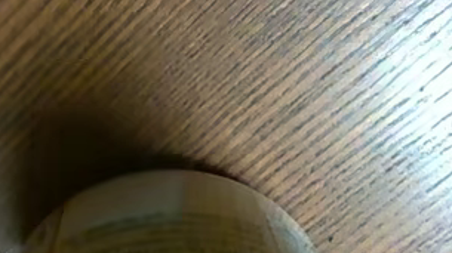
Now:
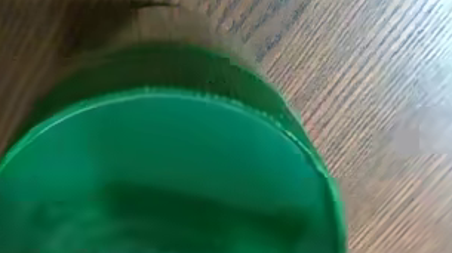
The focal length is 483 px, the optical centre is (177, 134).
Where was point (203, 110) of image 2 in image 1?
moved
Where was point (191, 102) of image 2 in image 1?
moved
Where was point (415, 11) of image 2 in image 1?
out of view
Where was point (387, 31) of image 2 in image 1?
out of view
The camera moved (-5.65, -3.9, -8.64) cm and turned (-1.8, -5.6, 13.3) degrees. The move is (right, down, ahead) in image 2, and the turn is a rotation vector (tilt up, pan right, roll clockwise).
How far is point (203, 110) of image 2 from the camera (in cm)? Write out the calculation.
Match in image 1: it moved, so can't triangulate
Depth by eye ≈ 7.4 cm
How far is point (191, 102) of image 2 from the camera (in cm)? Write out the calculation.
Match in image 1: it moved, so can't triangulate
Depth by eye ≈ 7.3 cm
